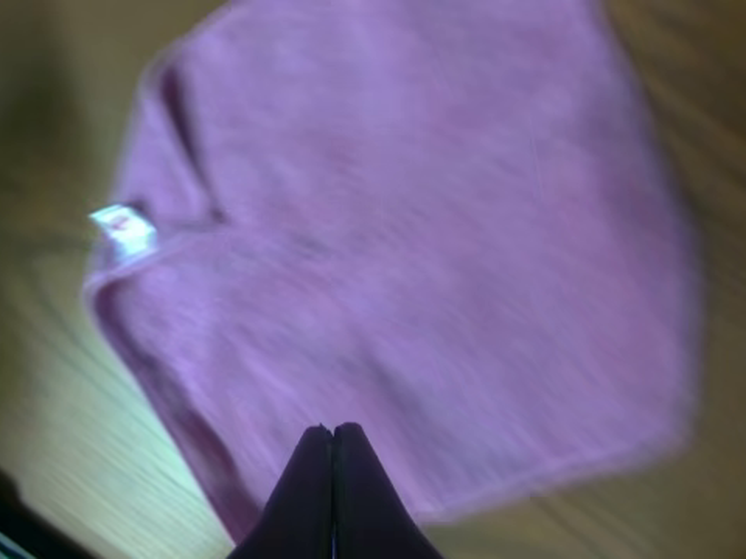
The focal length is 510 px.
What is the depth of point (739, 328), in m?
0.240
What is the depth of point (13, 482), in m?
0.346
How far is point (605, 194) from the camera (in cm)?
24.2
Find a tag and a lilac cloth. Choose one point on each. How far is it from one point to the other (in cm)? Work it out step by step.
Tag: pixel (129, 230), depth ≈ 29.4 cm
Lilac cloth: pixel (415, 278), depth ≈ 26.7 cm
Offset across the image ≈ 16.4 cm
Depth offset = 29.4 - 26.7 = 2.7 cm
Straight-line distance = √(offset across the image² + depth offset²) = √(16.4² + 2.7²) = 16.6 cm
